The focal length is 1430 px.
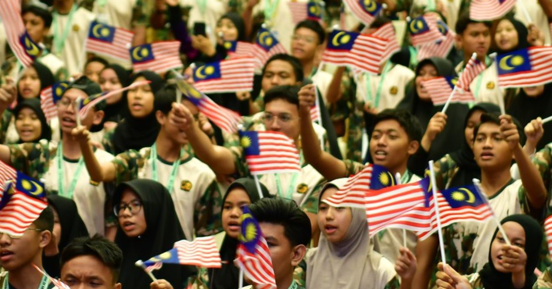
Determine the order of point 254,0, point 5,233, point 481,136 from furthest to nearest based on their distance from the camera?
point 254,0 → point 481,136 → point 5,233

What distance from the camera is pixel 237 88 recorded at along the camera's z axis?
33.9ft

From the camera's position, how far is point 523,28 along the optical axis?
10835 millimetres

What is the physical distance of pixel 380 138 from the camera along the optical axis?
843 centimetres

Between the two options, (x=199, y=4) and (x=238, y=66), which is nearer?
(x=238, y=66)

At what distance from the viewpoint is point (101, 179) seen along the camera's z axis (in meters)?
8.98

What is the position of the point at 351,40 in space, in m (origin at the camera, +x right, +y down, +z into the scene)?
(0.54, -0.74, 10.16)

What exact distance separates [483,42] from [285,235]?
16.4 ft

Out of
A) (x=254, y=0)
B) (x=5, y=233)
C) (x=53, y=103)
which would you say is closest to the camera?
(x=5, y=233)

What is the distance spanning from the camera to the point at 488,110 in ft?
28.1

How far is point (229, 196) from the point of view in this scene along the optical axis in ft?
25.7

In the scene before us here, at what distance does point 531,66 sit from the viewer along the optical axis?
30.4 ft

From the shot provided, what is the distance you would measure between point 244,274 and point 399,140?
2.13 metres

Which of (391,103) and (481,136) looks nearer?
(481,136)

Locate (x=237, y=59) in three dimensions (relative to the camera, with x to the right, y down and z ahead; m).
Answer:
(-0.28, -0.62, 10.39)

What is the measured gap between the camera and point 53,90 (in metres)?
10.2

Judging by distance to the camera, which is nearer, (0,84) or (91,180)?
(91,180)

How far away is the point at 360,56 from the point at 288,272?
12.7ft

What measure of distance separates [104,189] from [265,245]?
9.88ft

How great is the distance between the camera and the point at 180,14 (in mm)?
13293

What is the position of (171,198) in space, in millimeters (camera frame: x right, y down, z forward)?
(-608, 316, 8279)

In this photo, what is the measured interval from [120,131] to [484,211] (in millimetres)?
3486

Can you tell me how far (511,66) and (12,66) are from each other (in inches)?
185
